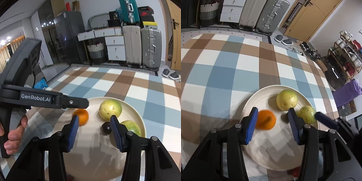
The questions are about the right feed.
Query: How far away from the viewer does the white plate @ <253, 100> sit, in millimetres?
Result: 167 millimetres.
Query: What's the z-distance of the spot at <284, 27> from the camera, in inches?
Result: 66 inches.
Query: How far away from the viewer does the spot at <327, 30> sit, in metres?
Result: 1.41 metres.
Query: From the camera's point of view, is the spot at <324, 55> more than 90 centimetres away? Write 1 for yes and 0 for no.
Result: 1
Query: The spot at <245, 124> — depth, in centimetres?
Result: 8 centimetres.
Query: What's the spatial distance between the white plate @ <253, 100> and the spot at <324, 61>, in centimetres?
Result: 170 centimetres.
